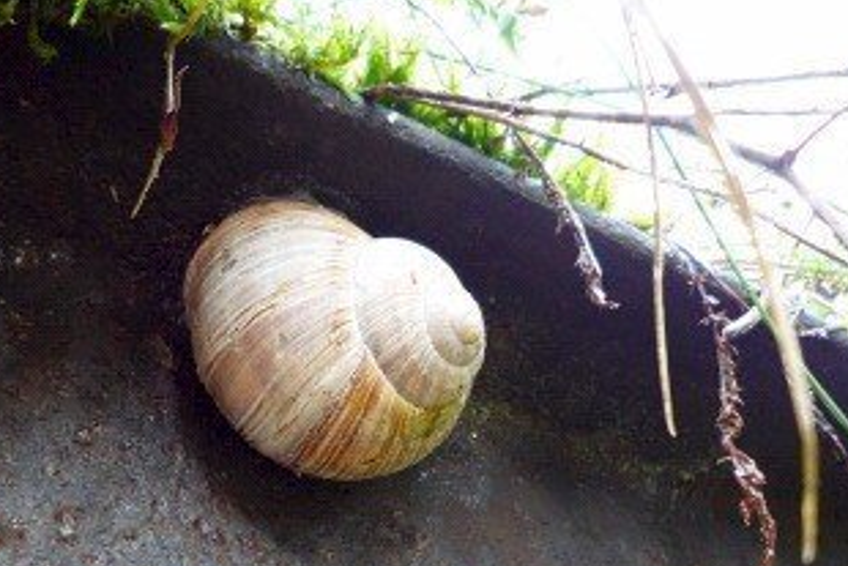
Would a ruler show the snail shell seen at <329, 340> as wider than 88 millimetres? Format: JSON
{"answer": false}
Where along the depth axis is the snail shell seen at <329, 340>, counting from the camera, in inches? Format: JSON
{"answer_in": 6.1}
